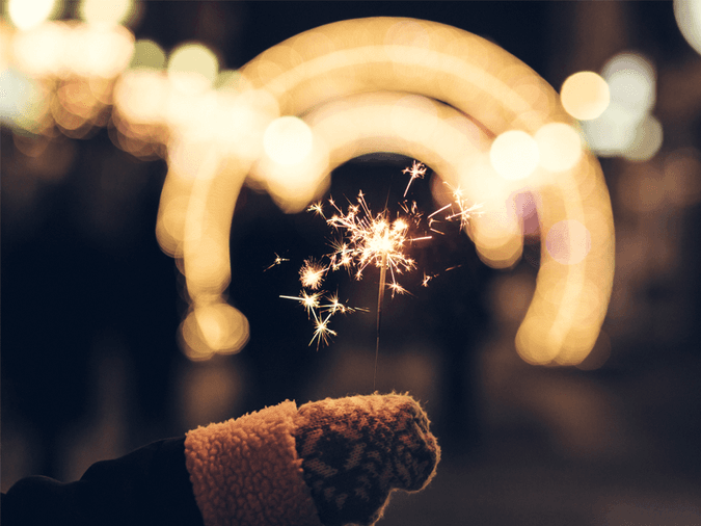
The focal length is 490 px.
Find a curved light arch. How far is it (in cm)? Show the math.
Position in the image: (454, 86)
Edges: (239, 83), (613, 236)
Size in the image = √((613 - 239)² + (236 - 83)²) = 404 px
Actual size ≈ 350.0 cm
Depth = focal length × actual size / size in the image = 490 × 350.0 / 404 = 424.5 cm
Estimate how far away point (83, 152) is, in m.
6.085
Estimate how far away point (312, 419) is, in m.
2.394
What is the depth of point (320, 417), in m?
2.392
